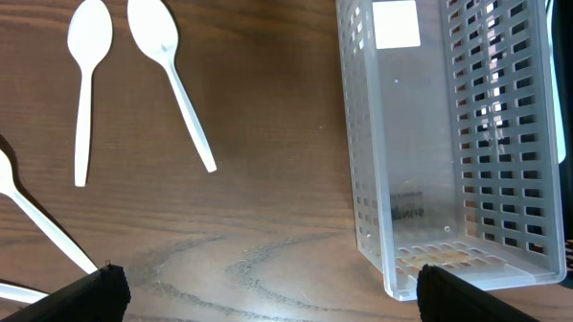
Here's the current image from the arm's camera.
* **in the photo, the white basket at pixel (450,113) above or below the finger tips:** Above.
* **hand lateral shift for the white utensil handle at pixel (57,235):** Left by 18.9 centimeters.
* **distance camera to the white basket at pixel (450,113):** 30.1 centimeters.
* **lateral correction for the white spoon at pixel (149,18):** Left.
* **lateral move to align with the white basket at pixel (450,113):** Right by 17.7 centimeters.
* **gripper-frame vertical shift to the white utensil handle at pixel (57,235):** Down by 9.9 centimeters.
